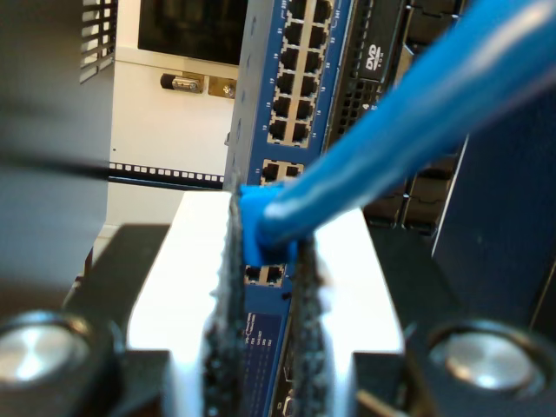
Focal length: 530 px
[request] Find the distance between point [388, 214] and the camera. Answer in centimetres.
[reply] 38.8
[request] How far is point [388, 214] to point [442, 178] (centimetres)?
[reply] 4.5
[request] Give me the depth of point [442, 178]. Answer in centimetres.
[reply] 38.0
